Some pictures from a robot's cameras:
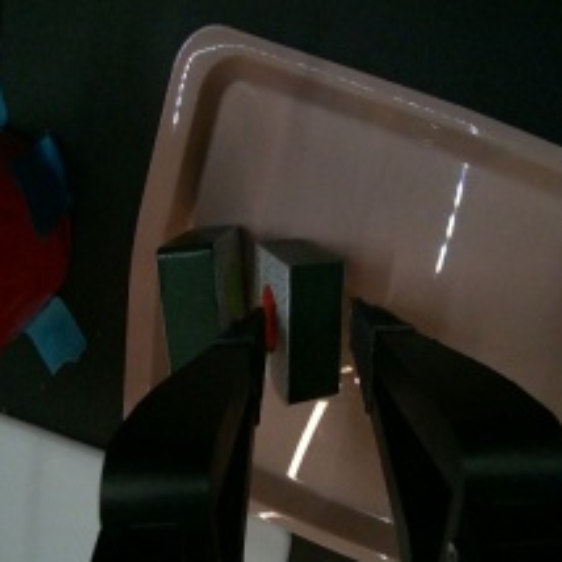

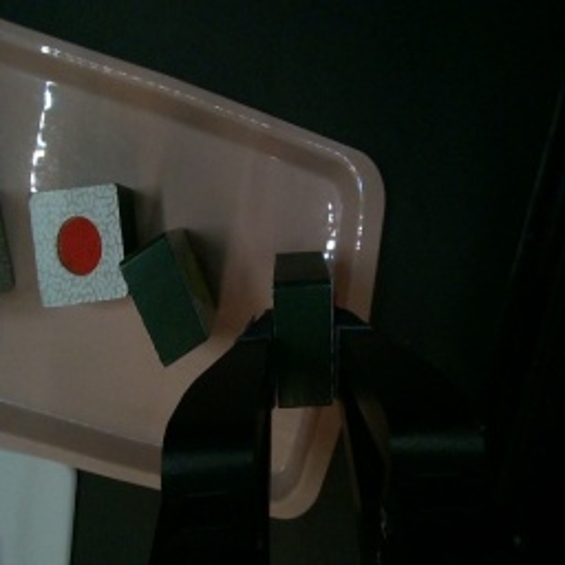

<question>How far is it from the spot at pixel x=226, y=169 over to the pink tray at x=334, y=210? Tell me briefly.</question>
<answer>I get 0.06 m.</answer>
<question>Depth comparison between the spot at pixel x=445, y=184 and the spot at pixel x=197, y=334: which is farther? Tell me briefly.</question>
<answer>The spot at pixel x=445, y=184 is further.</answer>
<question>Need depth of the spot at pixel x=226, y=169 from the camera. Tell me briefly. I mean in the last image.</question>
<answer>It's 0.17 m away.</answer>
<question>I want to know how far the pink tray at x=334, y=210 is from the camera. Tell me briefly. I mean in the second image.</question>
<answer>About 0.17 m from the camera.</answer>
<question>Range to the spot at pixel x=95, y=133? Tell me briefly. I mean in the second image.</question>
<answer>It's 0.16 m away.</answer>
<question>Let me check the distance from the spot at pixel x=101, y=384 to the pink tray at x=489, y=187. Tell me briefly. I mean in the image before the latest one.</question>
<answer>The distance is about 0.18 m.</answer>
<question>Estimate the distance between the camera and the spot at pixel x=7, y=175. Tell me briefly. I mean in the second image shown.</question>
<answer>Approximately 0.16 m.</answer>
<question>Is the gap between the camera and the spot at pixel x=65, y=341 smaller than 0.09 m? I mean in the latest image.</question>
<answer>no</answer>
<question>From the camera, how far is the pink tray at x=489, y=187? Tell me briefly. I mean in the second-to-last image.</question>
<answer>About 0.16 m from the camera.</answer>
